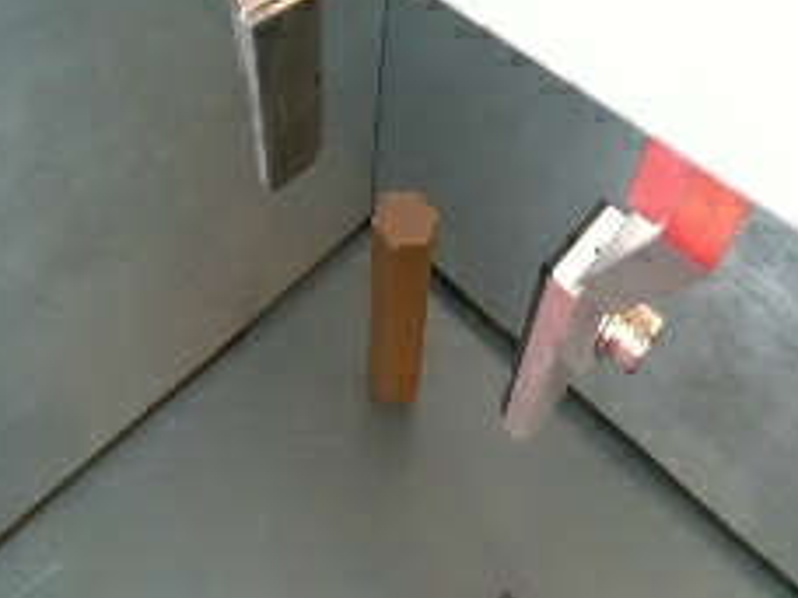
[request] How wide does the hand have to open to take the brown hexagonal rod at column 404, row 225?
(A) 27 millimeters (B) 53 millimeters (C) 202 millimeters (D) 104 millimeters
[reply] A
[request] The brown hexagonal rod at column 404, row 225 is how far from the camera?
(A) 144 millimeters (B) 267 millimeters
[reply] B
